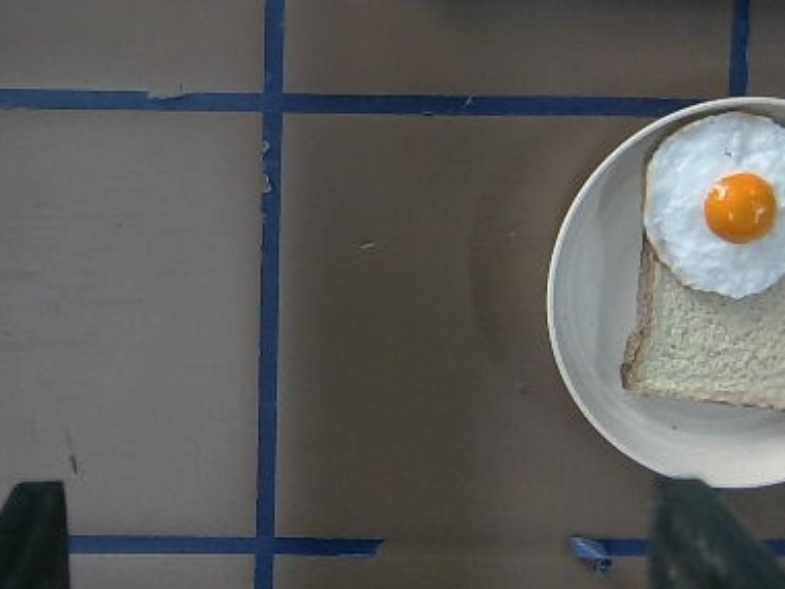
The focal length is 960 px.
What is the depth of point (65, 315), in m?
0.505
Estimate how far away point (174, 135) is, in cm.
49.6
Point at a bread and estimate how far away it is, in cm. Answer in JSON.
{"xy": [769, 348], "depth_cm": 49.4}
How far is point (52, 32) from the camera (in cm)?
49.0
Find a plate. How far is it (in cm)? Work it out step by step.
Location: (721, 445)
Edges: (739, 100), (739, 486)
Apparent span = 486 − 100 = 386 px
True span ≈ 20.0 cm
Distance from the camera = focal length × true span / apparent span = 960 × 20.0 / 386 = 49.7 cm
